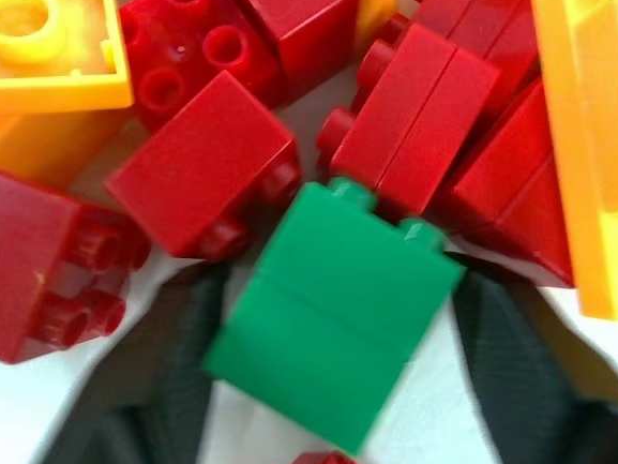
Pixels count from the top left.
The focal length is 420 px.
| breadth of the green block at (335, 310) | 1.3 inches |
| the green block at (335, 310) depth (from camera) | 3.0 inches |
